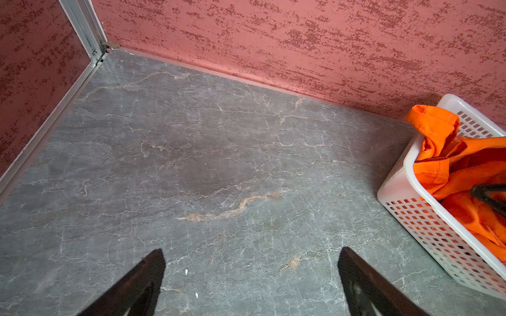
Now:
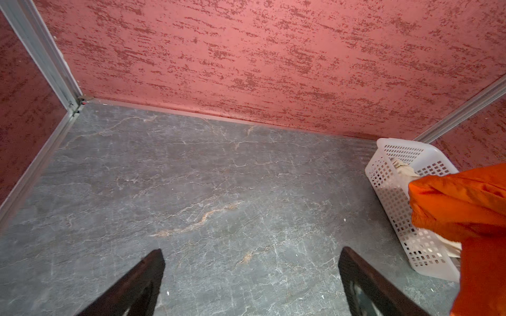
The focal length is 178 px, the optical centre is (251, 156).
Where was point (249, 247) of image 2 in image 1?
[297, 250]
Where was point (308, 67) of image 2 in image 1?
[398, 17]
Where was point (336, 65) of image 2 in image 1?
[440, 17]
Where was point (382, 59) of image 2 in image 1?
out of view
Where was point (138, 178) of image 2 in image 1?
[166, 145]
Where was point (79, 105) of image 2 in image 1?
[103, 53]
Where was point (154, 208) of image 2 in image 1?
[184, 184]
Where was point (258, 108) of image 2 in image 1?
[312, 75]
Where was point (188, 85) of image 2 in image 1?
[229, 36]
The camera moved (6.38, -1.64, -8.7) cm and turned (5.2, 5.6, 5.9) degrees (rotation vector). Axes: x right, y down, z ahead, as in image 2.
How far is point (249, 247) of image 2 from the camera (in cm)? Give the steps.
Match in image 1: (297, 250)
Lens distortion: small, but non-square pixels can throw off triangulation
Depth ≈ 36.0 cm
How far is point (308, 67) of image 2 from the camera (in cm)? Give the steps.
Match in image 1: (398, 17)
Lens distortion: small, but non-square pixels can throw off triangulation
Depth ≈ 45.6 cm
